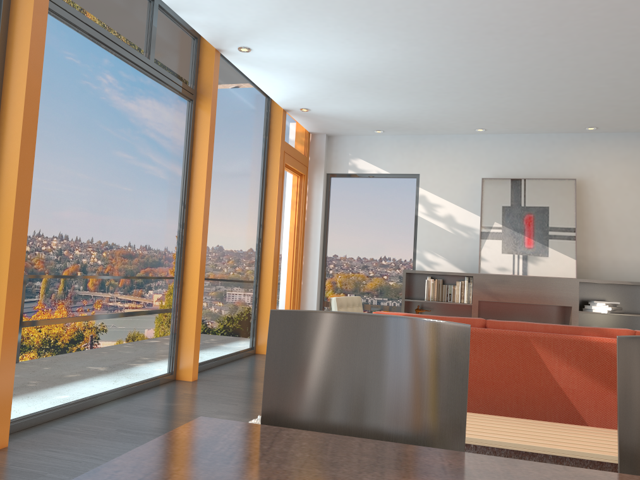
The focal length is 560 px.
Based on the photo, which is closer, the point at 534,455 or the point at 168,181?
the point at 534,455

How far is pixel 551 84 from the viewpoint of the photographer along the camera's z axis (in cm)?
582

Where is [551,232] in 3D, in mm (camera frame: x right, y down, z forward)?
(3042, -104, 7348)

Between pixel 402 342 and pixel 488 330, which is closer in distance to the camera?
pixel 402 342

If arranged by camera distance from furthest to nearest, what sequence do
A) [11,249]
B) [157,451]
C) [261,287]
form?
1. [261,287]
2. [11,249]
3. [157,451]

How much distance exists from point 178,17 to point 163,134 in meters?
1.08

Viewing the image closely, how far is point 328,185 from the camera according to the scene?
8.54 meters

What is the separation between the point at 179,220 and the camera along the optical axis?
521 cm

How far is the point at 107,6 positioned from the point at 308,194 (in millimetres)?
4660

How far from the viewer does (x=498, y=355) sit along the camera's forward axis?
10.2 ft

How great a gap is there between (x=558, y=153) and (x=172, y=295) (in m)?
5.51

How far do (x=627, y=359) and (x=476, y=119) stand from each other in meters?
6.47

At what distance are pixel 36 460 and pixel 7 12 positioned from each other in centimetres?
249

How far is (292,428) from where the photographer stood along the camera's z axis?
1359 mm

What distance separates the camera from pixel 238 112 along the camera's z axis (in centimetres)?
637

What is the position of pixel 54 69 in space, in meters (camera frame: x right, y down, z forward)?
(-1.72, -1.11, 3.61)

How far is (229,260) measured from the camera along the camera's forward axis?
6289mm

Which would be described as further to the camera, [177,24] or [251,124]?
[251,124]

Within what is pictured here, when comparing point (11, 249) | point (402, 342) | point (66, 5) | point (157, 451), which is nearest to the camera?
point (157, 451)

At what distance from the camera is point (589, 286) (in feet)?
23.9

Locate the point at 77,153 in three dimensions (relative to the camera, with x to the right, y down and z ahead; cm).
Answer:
(-167, -60, 385)

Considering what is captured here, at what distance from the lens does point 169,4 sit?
4483mm

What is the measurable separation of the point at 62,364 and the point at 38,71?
191 centimetres
